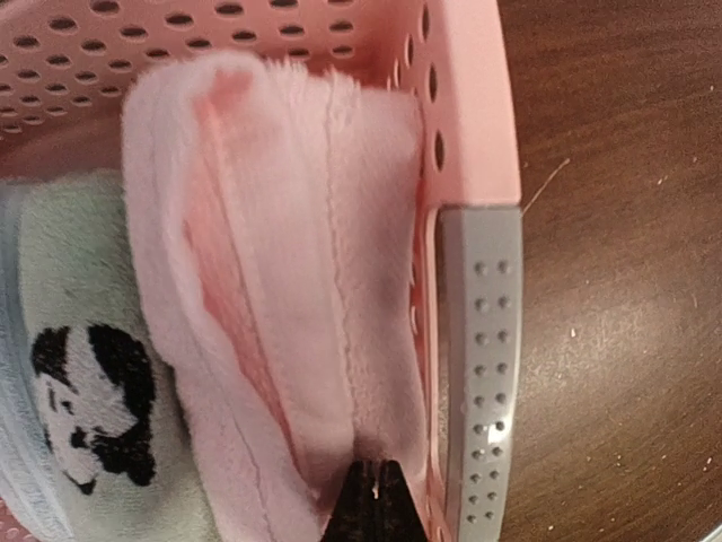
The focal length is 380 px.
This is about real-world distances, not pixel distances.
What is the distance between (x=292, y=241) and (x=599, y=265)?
0.144 metres

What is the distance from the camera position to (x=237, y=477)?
0.091 m

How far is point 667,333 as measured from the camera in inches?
6.32

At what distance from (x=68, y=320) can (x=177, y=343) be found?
0.124ft

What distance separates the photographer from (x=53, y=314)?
3.26 inches

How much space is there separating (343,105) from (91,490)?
5.12 inches

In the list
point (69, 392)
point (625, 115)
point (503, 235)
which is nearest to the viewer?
point (503, 235)

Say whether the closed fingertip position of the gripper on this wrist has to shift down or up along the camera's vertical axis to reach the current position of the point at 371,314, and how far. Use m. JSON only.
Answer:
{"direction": "up", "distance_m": 0.046}

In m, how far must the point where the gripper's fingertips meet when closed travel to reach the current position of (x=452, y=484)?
0.025

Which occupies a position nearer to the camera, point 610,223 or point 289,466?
point 289,466

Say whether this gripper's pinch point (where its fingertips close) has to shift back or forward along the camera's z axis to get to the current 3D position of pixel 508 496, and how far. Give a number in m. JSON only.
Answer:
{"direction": "forward", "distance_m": 0.077}

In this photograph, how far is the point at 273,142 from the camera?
0.069m

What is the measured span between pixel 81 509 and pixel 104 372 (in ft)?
0.176

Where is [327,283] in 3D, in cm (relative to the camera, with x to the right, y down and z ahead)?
(-0.9, 0.0, 7.6)

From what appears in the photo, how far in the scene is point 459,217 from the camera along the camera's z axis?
0.064 m

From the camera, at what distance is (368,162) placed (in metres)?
0.078

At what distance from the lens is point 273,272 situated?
0.072 m

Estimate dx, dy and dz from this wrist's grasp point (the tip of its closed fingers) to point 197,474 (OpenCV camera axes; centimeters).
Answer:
(-5.4, 0.6, 0.5)

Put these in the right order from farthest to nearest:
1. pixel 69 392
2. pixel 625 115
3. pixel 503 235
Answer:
pixel 625 115, pixel 69 392, pixel 503 235

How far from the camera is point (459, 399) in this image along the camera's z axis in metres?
0.070

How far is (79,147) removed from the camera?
12.8 cm

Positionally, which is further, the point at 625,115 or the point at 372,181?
the point at 625,115

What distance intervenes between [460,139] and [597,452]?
195mm

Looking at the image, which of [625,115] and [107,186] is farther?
[625,115]

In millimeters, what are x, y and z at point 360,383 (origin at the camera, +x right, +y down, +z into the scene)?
(-2, 22, 82)

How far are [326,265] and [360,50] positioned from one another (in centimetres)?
8.1

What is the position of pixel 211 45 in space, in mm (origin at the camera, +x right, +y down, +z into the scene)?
(-49, -73, 95)
